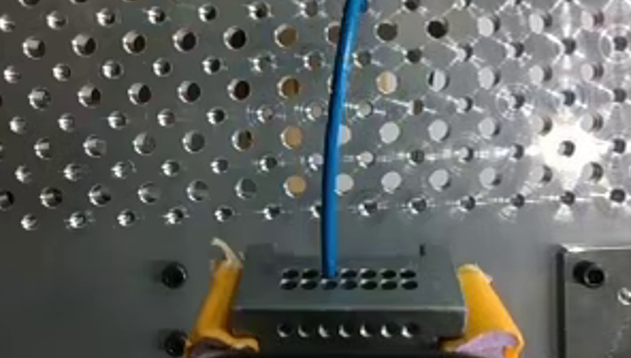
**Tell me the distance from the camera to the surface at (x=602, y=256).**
About 0.255 m.

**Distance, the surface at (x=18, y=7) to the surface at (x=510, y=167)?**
About 0.206 m.

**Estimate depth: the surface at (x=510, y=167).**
About 0.258 m.

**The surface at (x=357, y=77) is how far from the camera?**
About 0.257 m.

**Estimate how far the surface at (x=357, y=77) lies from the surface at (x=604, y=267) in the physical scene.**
About 0.126 m.

